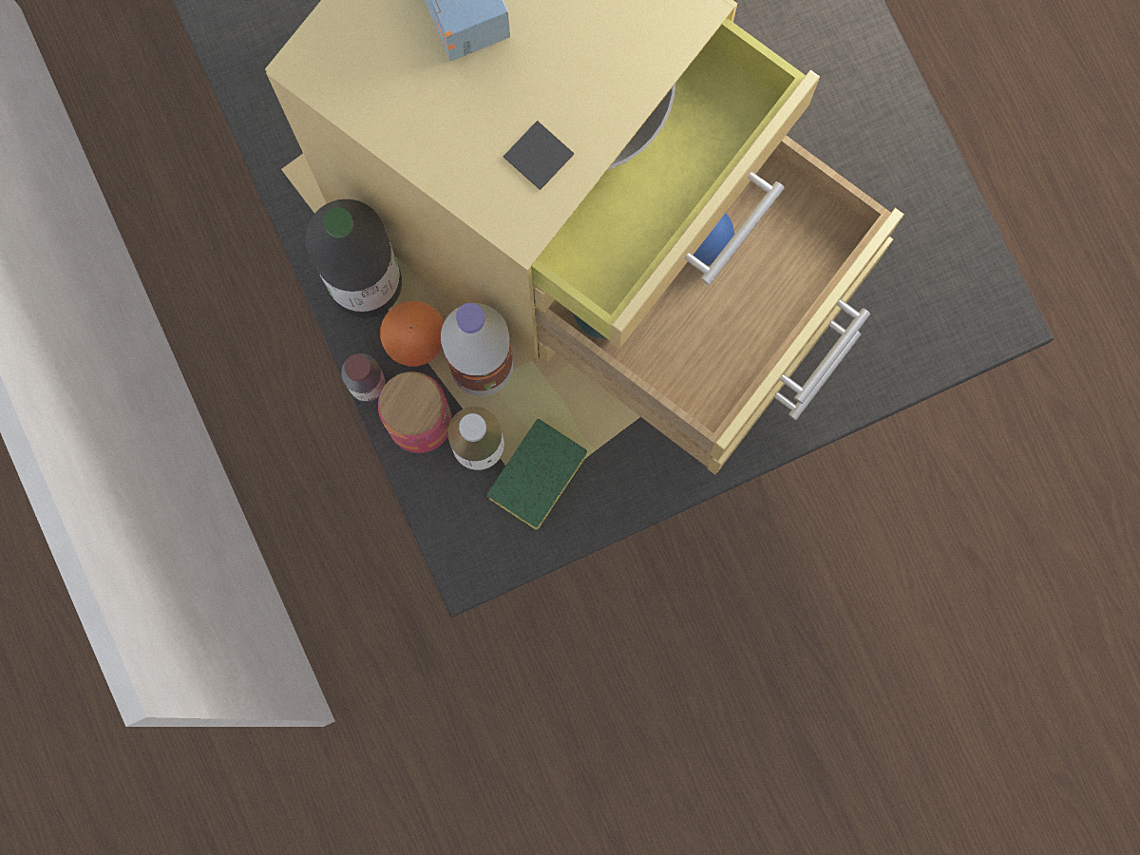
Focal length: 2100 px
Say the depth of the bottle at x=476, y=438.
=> 235 cm
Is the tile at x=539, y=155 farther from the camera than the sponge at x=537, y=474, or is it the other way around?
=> the sponge
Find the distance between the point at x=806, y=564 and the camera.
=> 342 cm
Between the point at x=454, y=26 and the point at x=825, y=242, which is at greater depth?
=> the point at x=825, y=242
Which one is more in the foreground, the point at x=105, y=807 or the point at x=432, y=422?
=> the point at x=432, y=422
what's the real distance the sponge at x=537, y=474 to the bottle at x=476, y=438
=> 15 cm
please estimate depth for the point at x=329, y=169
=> 230 cm
